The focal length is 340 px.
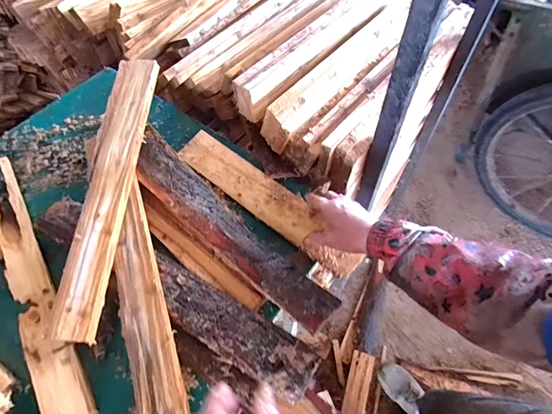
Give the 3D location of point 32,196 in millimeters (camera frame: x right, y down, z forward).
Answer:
(-446, -19, 622)

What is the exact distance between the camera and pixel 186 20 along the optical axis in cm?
87.1

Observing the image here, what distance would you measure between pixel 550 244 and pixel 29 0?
2201mm

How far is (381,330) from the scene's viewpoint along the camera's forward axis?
52.53 inches

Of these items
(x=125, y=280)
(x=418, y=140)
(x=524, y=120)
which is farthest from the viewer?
(x=524, y=120)

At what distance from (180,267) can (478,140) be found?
1548mm

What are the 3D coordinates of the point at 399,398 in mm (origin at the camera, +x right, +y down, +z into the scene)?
(417, 647, 1151)

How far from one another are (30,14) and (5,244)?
3.089 feet

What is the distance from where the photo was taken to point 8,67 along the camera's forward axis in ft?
5.036

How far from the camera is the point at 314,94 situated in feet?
2.007

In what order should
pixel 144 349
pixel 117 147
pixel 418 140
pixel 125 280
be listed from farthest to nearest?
pixel 418 140, pixel 117 147, pixel 125 280, pixel 144 349

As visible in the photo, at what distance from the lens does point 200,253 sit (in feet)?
1.766

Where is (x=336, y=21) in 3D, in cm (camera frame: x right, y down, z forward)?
(12.6, -38.7, 70.8)

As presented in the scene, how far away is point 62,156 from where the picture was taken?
674 millimetres

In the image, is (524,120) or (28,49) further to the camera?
(524,120)

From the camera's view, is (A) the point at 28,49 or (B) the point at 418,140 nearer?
(B) the point at 418,140

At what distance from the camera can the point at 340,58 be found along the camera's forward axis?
2.176 feet

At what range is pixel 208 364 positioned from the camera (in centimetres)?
46.4

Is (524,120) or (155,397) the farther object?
(524,120)

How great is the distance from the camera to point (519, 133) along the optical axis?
1.451 meters

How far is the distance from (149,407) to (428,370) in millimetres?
1132

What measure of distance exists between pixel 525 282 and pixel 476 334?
0.275 feet

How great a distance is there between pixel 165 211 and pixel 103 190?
10.1 centimetres
